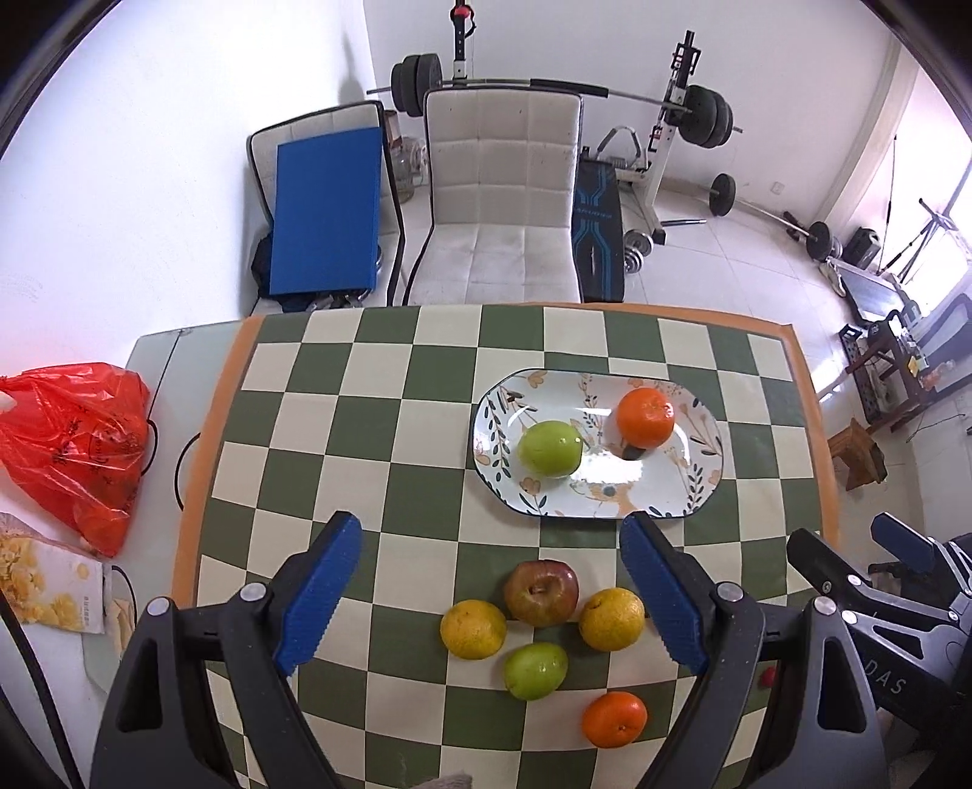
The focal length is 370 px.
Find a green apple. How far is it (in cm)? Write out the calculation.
Position in the image: (550, 448)
Edge pixels: (524, 433), (579, 465)
Apparent size = √((579 − 524)² + (465 − 433)²) = 64 px
Physical size ≈ 6.0 cm
Distance = focal length × physical size / apparent size = 370 × 6.0 / 64 = 34.7 cm
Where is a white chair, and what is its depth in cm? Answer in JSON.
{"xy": [502, 201], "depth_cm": 92.5}
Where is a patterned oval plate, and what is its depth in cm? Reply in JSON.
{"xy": [669, 492], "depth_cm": 36.0}
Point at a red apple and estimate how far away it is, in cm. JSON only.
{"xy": [541, 592], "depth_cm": 28.3}
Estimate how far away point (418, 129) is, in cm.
154.7
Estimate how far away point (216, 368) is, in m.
0.444
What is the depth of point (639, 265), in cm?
140.3
